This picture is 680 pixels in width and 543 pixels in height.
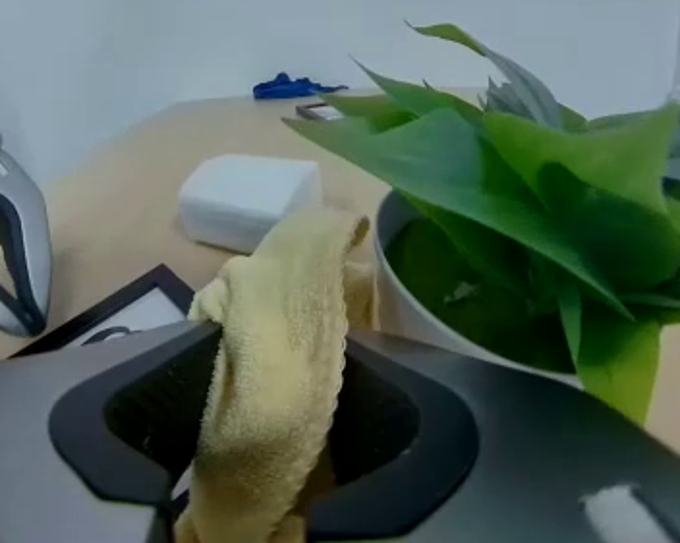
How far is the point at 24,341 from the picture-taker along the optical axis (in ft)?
0.471

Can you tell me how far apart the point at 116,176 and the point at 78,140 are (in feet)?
2.961

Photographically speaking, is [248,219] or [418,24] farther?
[418,24]

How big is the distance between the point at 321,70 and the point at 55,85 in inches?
41.23

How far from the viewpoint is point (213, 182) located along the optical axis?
0.695 ft

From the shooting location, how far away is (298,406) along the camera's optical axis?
0.090 m

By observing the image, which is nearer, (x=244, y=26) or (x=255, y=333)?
(x=255, y=333)

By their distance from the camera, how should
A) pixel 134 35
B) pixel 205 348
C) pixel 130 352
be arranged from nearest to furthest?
1. pixel 130 352
2. pixel 205 348
3. pixel 134 35

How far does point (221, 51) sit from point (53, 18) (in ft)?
2.315

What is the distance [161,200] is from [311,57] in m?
0.669

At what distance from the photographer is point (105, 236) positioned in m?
0.238

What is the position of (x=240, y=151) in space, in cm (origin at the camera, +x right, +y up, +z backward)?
(-15.0, 18.0, -40.2)

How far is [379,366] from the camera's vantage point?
7.9 centimetres

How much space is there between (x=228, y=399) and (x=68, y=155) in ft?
4.607

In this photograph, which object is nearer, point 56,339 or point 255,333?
point 255,333

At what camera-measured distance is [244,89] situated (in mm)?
729

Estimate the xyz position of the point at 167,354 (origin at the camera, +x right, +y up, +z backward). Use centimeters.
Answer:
(-4.4, -2.5, -7.1)

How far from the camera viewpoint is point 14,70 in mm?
519

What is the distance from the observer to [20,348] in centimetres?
13.9

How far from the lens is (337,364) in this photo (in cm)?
8.8

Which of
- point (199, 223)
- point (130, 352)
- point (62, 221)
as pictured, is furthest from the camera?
point (62, 221)

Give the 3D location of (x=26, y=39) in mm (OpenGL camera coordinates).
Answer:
(-1171, 797, -450)

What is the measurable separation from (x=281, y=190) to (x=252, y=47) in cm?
74.2
